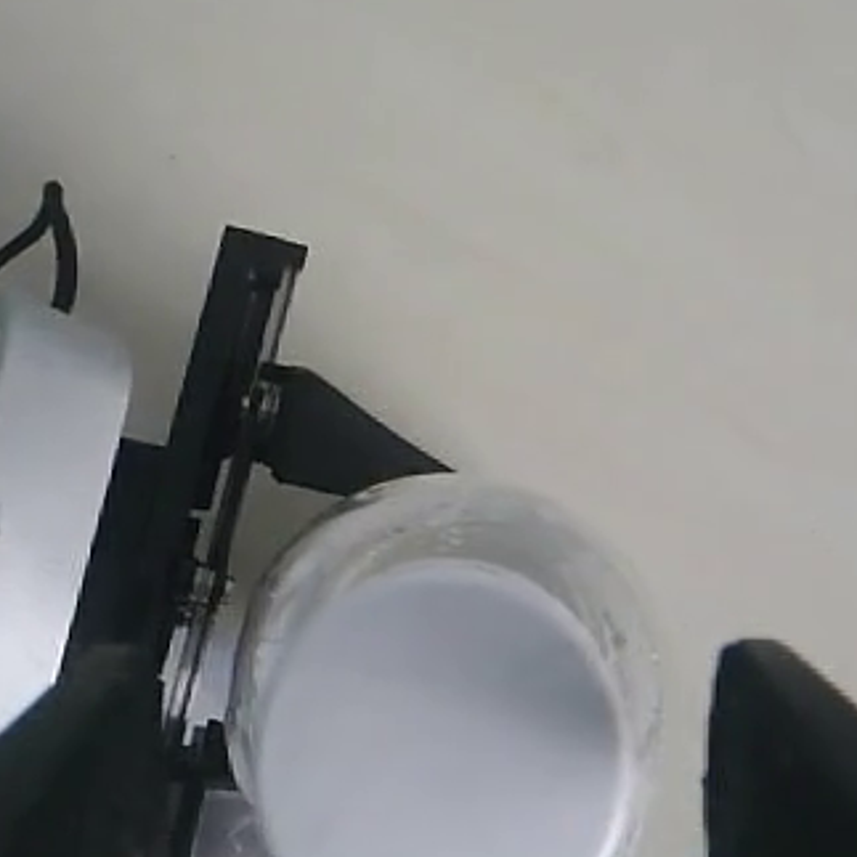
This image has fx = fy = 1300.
| tool-frame up/down offset to the cap at [436, 760] (millimetres; positive means down) | 4 |
